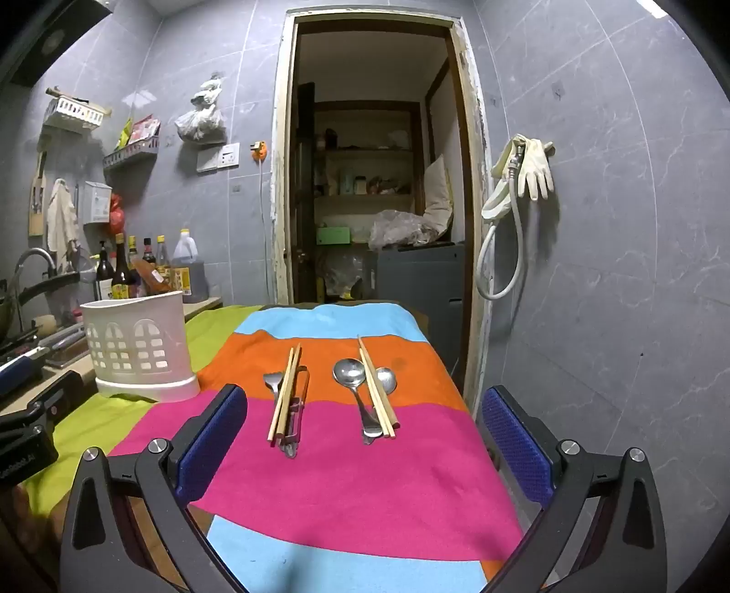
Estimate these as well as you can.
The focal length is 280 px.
From the camera, how far is the spoons seen at (349, 374)? No need to be exact.

35 centimetres

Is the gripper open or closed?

The gripper is open.

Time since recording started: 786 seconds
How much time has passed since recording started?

786 seconds have passed since recording started.

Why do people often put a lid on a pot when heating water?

A lid keeps the heat in, so the water boils faster.

How much distance separates the camera from the white caddy seen at (137, 346)? No need to be exact.

25 centimetres

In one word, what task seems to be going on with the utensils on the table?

Sorting

Kindly provide the distance between point (287, 456) and point (495, 84). No need to be exact.

128 centimetres

Please compute the straight-line distance between the spoons seen at (349, 374) and the white caddy seen at (137, 346). No need to be exact.

27 centimetres

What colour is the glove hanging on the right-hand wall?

The glove is a creamy white.

